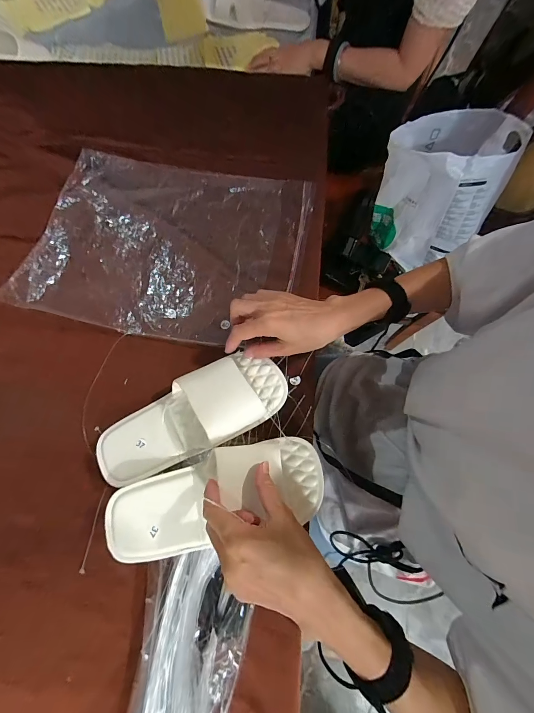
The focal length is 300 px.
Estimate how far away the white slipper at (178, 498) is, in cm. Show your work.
Edge pixels: (103, 525), (322, 469)
True size across the line of sight ≈ 24.2 cm
Size in the image = √((322 − 103)² + (525 − 469)²) = 226 px
Distance = focal length × true size ÷ size in the image = 300 × 24.2 ÷ 226 = 32.1 cm
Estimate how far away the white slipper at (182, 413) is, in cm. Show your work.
Edge pixels: (96, 460), (283, 374)
True size across the line of sight ≈ 24.3 cm
Size in the image = √((283 − 96)² + (460 − 374)²) = 206 px
Distance = focal length × true size ÷ size in the image = 300 × 24.3 ÷ 206 = 35.4 cm
